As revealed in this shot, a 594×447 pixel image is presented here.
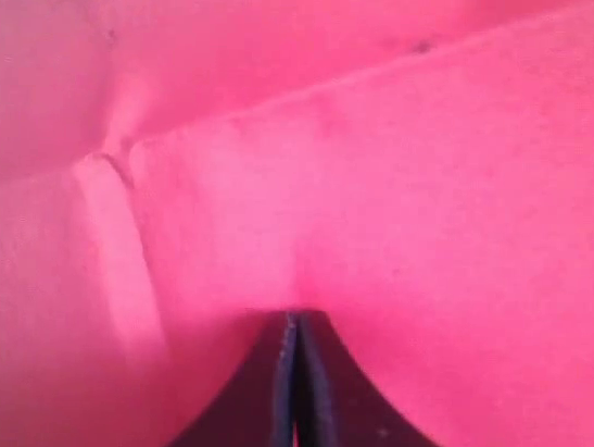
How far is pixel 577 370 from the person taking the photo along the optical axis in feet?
0.331

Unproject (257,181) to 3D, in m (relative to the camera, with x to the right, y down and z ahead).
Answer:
(-0.009, -0.009, 0.119)

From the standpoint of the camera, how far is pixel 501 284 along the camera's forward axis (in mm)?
105

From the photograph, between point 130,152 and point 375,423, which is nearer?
point 375,423

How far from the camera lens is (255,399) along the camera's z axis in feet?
0.269

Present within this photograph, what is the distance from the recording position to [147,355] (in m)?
0.124

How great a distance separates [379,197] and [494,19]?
0.137 ft

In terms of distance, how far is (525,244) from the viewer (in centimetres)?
10.4

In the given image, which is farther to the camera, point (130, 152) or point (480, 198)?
point (130, 152)

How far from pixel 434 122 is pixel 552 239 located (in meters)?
0.032

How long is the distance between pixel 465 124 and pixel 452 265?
0.093 ft

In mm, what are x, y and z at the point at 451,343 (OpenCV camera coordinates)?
(30, 24, 107)

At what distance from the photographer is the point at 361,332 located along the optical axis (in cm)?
11.2

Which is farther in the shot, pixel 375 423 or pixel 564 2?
pixel 564 2

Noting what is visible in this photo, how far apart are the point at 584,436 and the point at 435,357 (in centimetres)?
2.9

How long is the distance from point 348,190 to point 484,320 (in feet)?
0.122

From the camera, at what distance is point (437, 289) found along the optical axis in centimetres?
10.8

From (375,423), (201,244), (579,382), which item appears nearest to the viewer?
(375,423)

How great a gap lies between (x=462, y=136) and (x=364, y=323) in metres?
0.043

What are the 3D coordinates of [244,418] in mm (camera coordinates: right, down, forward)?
(-7, 27, 77)

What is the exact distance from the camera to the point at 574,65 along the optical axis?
4.06 inches

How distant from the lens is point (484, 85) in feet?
0.351

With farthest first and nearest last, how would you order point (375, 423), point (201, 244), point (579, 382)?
1. point (201, 244)
2. point (579, 382)
3. point (375, 423)
